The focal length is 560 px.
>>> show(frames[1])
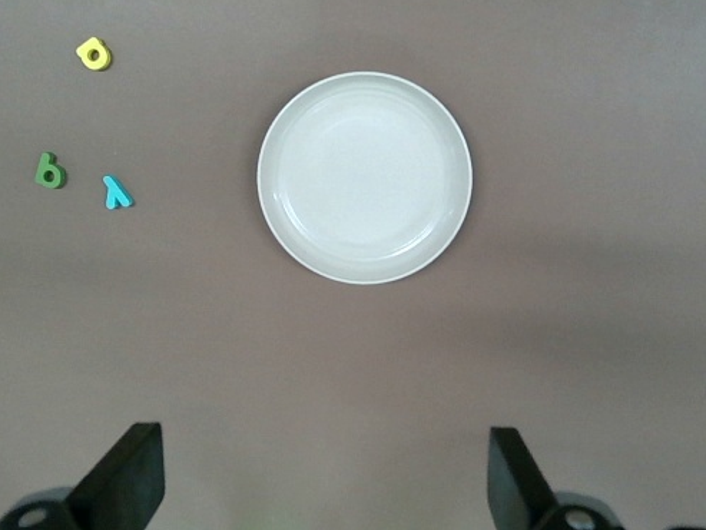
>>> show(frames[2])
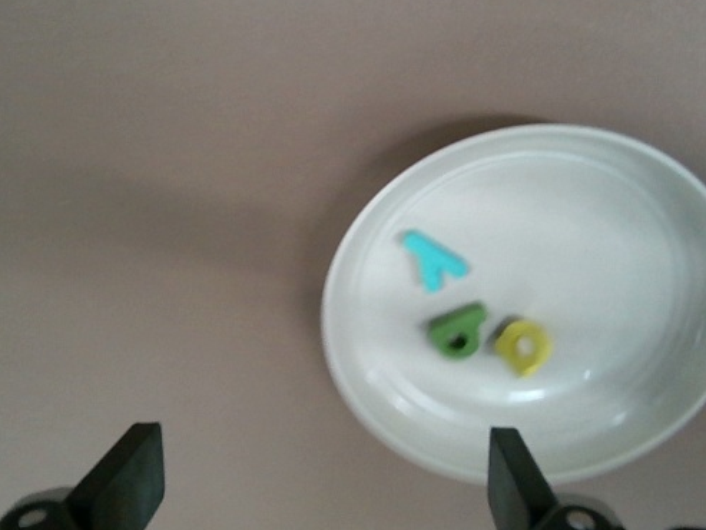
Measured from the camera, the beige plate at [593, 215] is 25.9 centimetres away.
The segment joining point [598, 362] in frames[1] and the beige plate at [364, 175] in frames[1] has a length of 31.5 centimetres.
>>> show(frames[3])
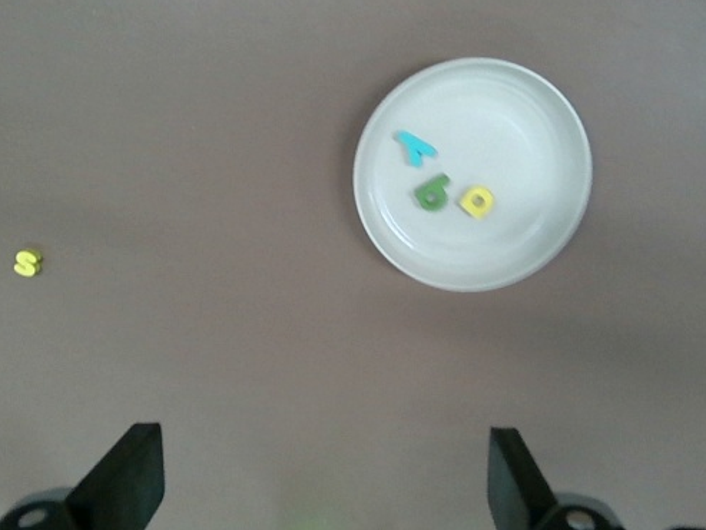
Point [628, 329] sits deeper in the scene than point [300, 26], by 8.1 centimetres.
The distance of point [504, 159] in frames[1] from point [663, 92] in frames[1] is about 15.6 centimetres.
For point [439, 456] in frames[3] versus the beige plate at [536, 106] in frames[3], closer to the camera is the beige plate at [536, 106] in frames[3].
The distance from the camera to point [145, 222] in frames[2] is 29.2 centimetres.
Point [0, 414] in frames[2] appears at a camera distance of 36.3 centimetres.
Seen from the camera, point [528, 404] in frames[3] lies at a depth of 56.4 centimetres.
